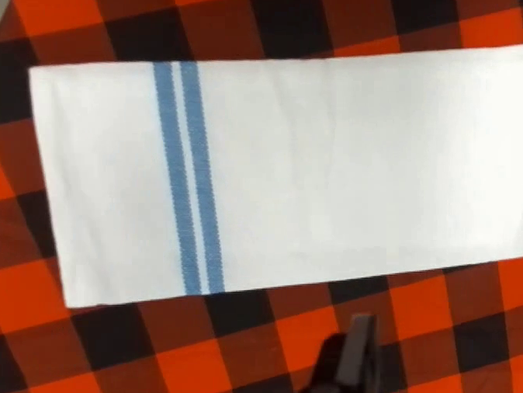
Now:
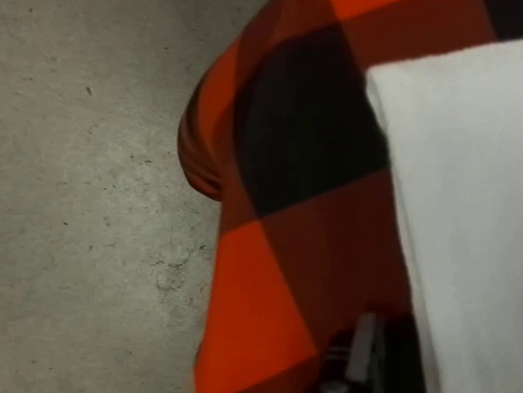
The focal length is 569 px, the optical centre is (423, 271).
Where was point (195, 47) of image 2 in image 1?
out of view
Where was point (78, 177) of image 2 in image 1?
hidden
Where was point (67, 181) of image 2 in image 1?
hidden
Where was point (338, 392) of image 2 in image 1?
on the gripper
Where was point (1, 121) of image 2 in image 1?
out of view
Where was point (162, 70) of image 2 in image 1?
out of view
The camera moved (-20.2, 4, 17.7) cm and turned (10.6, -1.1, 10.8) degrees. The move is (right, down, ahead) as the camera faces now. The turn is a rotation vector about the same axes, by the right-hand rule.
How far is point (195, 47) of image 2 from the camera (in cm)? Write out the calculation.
Match in image 1: out of view, so can't triangulate
Estimated depth: about 82.0 cm
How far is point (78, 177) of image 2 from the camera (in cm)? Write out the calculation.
Match in image 1: hidden, so can't triangulate
Estimated depth: about 80.3 cm
